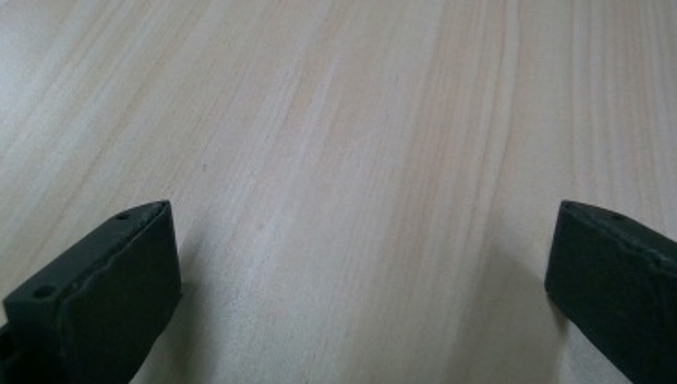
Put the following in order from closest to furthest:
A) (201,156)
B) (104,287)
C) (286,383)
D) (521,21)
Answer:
(104,287) < (286,383) < (201,156) < (521,21)

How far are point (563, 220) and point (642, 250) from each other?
1.7 centimetres

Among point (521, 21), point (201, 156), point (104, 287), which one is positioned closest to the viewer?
point (104, 287)

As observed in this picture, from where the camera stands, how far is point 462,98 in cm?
13.3

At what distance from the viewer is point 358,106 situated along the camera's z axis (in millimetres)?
129

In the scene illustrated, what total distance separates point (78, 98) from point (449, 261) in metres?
0.124

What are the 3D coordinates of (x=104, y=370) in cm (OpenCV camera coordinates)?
(-3.7, 2.8, 6.1)

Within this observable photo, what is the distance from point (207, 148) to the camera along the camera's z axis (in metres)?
0.119

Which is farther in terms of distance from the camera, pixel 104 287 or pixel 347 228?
pixel 347 228

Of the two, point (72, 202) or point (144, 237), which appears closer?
point (144, 237)

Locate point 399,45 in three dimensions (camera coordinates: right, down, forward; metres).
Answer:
(0.021, -0.052, 0.143)

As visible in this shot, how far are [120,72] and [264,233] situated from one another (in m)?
0.077

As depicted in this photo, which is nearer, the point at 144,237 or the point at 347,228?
the point at 144,237

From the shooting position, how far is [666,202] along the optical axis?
11.8 cm

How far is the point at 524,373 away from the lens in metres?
0.095

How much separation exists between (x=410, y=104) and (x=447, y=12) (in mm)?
49

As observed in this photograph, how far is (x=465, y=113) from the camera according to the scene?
13.0cm

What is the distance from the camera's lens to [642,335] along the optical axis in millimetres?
64

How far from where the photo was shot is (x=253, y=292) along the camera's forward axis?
10.0 centimetres

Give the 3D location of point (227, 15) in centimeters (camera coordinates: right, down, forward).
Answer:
(-4.1, -6.5, 14.5)

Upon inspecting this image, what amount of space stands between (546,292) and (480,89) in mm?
68

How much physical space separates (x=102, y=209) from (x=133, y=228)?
4.7 cm

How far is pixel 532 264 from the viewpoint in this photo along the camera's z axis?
107 mm
